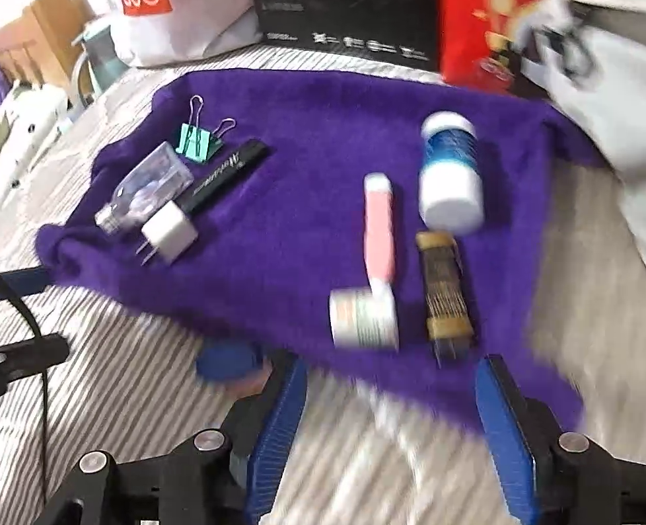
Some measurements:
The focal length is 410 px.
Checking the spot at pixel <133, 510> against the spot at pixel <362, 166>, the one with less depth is the spot at pixel <133, 510>.
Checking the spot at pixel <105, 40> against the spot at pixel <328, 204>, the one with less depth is the spot at pixel <328, 204>.
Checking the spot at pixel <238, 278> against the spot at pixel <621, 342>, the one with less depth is the spot at pixel <621, 342>.
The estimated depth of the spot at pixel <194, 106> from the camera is 35.4 cm.
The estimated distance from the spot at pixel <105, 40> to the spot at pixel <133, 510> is 64.7 cm.
